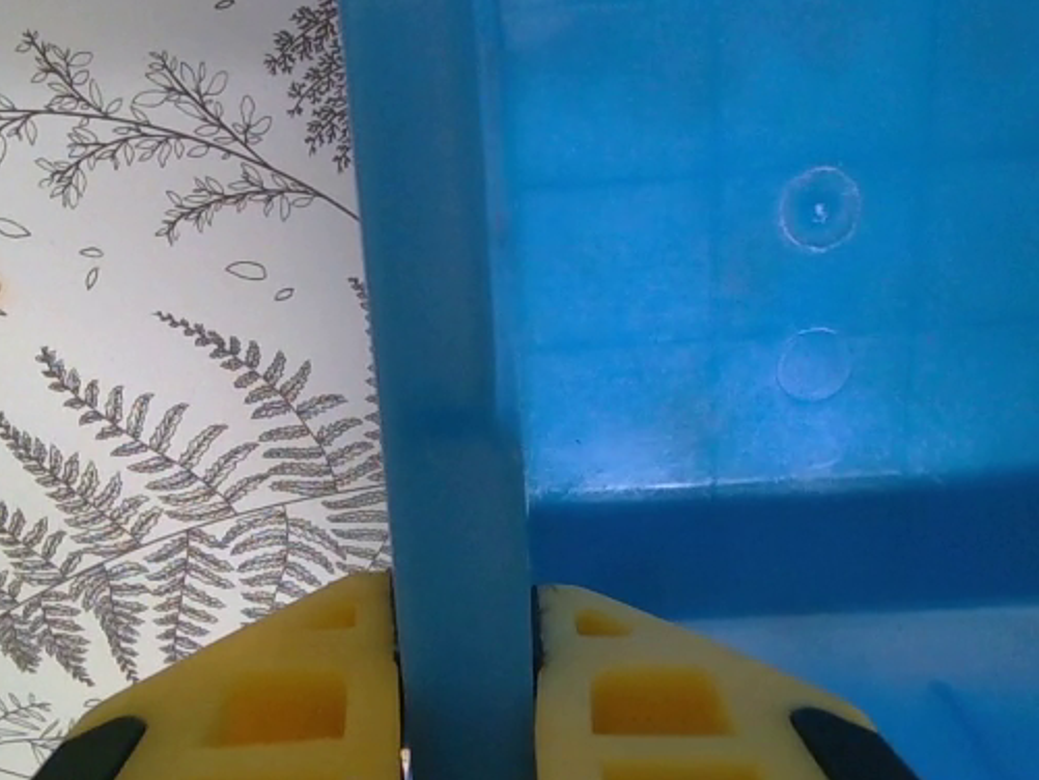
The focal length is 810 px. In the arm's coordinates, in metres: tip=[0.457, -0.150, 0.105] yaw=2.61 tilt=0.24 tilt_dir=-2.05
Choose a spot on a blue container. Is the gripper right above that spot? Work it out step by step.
Blue container: pixel (733, 110)
Going straight down, the gripper lands at: (468, 624)
Gap right in the image ≈ 0.052 m
Gap up in the image ≈ 0.061 m
Image right, in the arm's axes = (cos(yaw), sin(yaw)) = (cos(2.61), sin(2.61)) = (-0.862, 0.507)
Image up, in the arm's axes = (-sin(yaw), cos(yaw)) = (-0.507, -0.862)
Move = gap right × image right + gap up × image up = 0.052 × (-0.862, 0.507) + 0.061 × (-0.507, -0.862) = (-0.076, -0.026) m
New position = tip + move = (0.457, -0.150) + (-0.076, -0.026) = (0.381, -0.176) m
Distance to move = √((-0.076)² + (-0.026)²) = 0.080 m
Lined up (within 0.02 m)? 0.080 ≥ 0.02, so no
